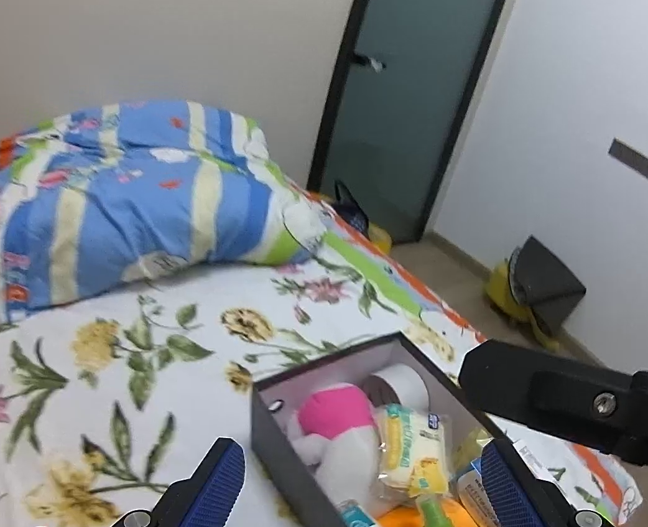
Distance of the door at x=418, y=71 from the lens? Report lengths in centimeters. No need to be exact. 153 cm.
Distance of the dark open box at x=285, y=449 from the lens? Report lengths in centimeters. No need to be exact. 31 cm.
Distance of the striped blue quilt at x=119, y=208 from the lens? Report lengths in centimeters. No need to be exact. 56 cm.
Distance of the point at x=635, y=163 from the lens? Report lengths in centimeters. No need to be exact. 124 cm.
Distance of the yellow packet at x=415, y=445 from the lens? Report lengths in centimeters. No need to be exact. 34 cm.
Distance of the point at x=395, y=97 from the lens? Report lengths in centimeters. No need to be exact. 156 cm.
